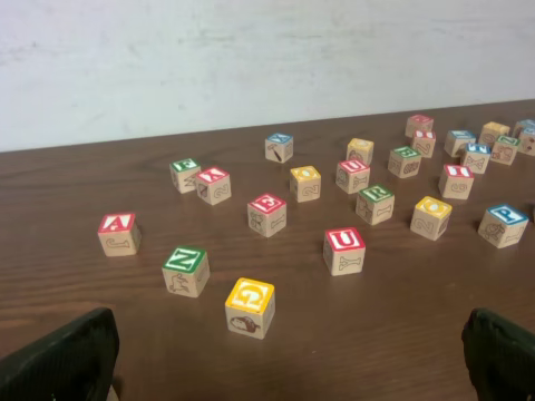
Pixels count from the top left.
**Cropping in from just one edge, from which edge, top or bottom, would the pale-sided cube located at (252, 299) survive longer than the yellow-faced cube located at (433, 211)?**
top

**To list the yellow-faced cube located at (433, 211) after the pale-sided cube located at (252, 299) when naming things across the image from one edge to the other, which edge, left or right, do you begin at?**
left

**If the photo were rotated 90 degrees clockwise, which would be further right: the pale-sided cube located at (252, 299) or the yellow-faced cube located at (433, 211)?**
the yellow-faced cube

